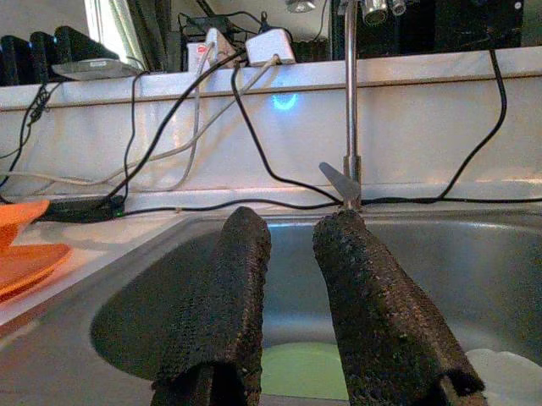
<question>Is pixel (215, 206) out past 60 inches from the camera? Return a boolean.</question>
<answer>False</answer>
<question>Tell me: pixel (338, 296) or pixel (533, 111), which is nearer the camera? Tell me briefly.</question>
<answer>Pixel (338, 296).</answer>
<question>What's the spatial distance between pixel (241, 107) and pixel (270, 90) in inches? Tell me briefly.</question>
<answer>~3.7 inches</answer>
